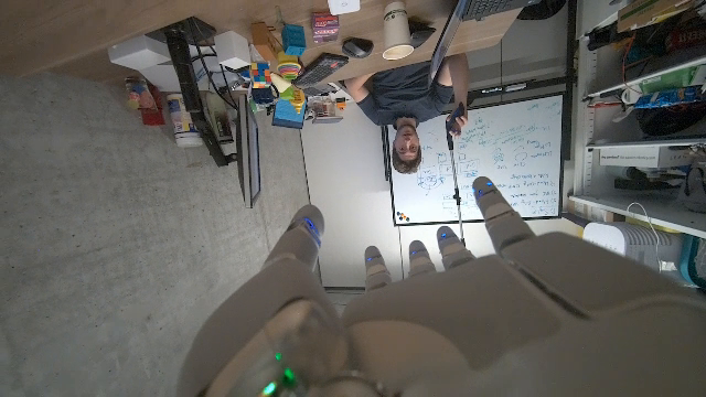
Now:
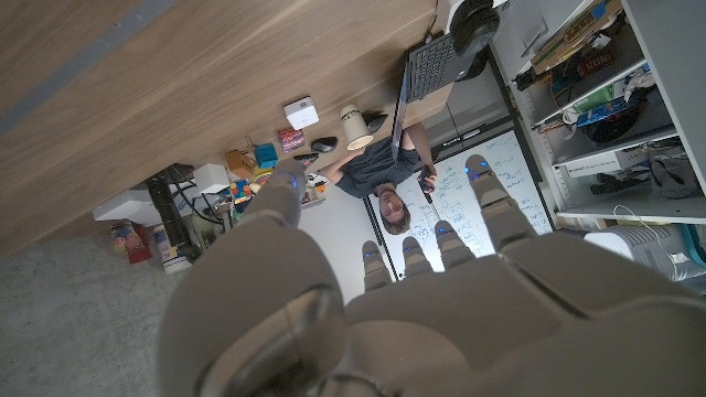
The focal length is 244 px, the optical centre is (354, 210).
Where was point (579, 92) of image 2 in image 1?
[655, 67]
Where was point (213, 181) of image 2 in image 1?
[234, 54]
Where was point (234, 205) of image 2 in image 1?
[252, 90]
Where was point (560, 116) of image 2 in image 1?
[621, 92]
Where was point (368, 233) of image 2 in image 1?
[377, 164]
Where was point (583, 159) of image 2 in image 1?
[622, 147]
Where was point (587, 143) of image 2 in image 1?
[635, 131]
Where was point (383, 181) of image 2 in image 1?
[406, 114]
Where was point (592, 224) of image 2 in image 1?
[600, 215]
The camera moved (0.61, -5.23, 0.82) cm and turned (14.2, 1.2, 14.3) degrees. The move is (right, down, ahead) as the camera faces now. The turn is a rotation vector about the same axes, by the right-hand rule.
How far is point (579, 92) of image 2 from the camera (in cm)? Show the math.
Same point in image 1: (655, 67)
Lens distortion: small, but non-square pixels can throw off triangulation
Depth by eye: about 162.3 cm
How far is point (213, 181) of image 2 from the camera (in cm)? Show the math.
Same point in image 1: (234, 54)
Lens distortion: small, but non-square pixels can throw off triangulation
Depth by eye: about 75.3 cm
